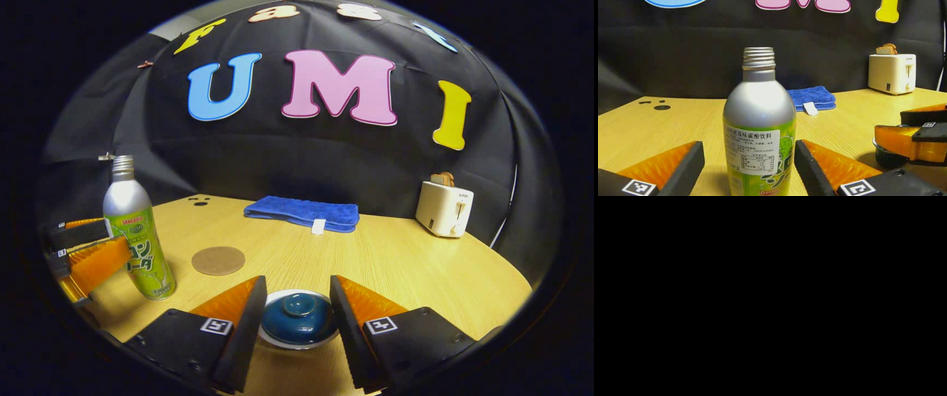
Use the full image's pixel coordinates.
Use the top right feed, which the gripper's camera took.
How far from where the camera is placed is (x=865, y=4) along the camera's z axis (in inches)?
24.05

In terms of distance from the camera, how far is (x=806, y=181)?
0.405 feet

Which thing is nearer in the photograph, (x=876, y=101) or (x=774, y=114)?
(x=774, y=114)

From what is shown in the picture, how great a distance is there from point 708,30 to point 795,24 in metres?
0.29

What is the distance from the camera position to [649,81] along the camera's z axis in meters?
0.59

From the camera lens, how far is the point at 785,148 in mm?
157

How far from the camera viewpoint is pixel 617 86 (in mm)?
558

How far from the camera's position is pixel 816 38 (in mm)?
630

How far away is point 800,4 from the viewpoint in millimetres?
551

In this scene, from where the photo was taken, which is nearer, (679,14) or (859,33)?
(679,14)

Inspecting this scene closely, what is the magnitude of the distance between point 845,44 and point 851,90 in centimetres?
22.2

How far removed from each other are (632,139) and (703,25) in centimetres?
43.1

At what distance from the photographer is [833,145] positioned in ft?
1.08

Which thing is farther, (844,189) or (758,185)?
(758,185)

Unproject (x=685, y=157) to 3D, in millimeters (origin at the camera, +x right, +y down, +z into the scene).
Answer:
(-59, 52, 124)

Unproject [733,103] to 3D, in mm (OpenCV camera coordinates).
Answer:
(-30, 6, 150)

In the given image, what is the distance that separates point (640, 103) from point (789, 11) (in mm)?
635
